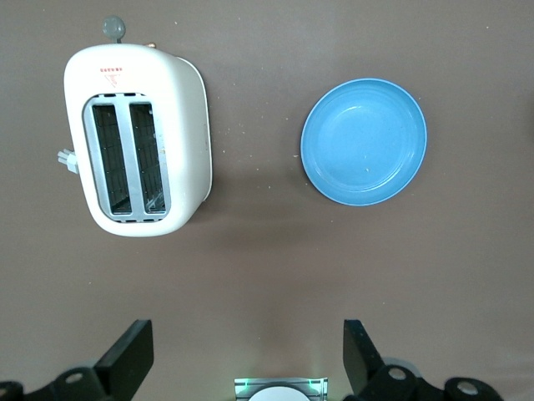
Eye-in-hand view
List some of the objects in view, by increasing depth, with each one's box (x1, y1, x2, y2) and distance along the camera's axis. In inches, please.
1. white toaster: [58, 43, 212, 236], 14.9 in
2. blue plate: [301, 79, 426, 206], 20.6 in

